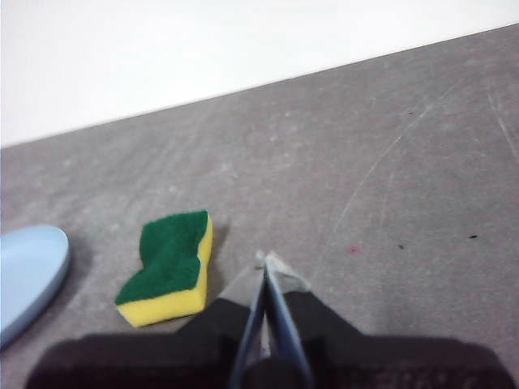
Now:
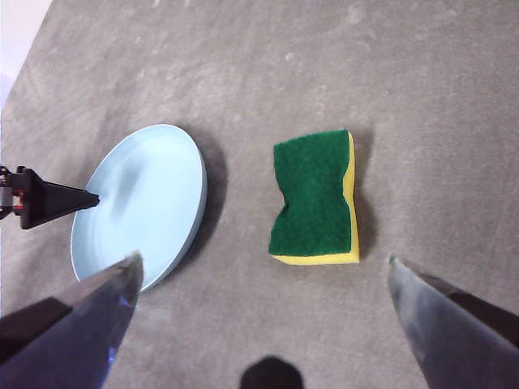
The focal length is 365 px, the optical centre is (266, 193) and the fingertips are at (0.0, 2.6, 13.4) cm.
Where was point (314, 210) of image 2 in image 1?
[168, 260]
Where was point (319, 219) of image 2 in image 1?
[171, 266]
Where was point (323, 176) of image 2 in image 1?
[182, 240]
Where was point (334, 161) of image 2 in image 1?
[193, 230]
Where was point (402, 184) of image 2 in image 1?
[247, 255]
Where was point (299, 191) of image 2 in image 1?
[158, 252]
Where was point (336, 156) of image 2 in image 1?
[195, 226]
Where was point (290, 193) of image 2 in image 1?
[149, 256]
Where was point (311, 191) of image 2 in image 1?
[169, 248]
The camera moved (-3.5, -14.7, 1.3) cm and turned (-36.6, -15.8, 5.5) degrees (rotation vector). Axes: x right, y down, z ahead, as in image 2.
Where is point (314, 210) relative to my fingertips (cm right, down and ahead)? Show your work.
Same point in image 1: (168, 260)
Lens distortion: small
With the camera's turn undone = (168, 260) rotated by (36.6, 15.8, -5.5) degrees = (265, 19)
Shift in y = 19 − 210 = -191 px
Pixels from centre = 19 − 193 = -174 px
Depth = (focal length × move down − pixels from centre × move ahead) ÷ shift = (365 × (-14.7) − (-174) × 1.3) ÷ (-191) = (-5365.5 − (-226.2)) ÷ (-191) = -5139.3 ÷ (-191) = 26.9 cm
Right of the camera = (x − centre x) × depth ÷ focal length = (314 − 266) × 26.9 ÷ 365 = 3.5 cm
Down from the camera = (y − centre y) × depth ÷ focal length = (210 − 193) × 26.9 ÷ 365 = 1.3 cm
From the fingertips = (right, down, depth) − fingertips = (3.5, 1.3, 26.9) − (0.0, 2.6, 13.4) = (3.5, -1.3, 13.5) cm
Would the fingertips close on that exact spot? no
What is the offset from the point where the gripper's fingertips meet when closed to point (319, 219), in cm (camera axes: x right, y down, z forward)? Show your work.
Same point in image 1: (171, 266)
Lens distortion: small
With the camera's turn undone = (171, 266) rotated by (36.6, 15.8, -5.5) degrees = (269, 25)
Shift in y = 25 − 219 = -194 px
Pixels from centre = 25 − 193 = -168 px
Depth = (focal length × move down − pixels from centre × move ahead) ÷ shift = (365 × (-14.7) − (-168) × 1.3) ÷ (-194) = (-5365.5 − (-218.4)) ÷ (-194) = -5147.1 ÷ (-194) = 26.5 cm
Right of the camera = (x − centre x) × depth ÷ focal length = (319 − 266) × 26.5 ÷ 365 = 3.8 cm
Down from the camera = (y − centre y) × depth ÷ focal length = (219 − 193) × 26.5 ÷ 365 = 1.9 cm
From the fingertips = (right, down, depth) − fingertips = (3.8, 1.9, 26.5) − (0.0, 2.6, 13.4) = (3.8, -0.7, 13.1) cm
Would the fingertips close on that exact spot? no
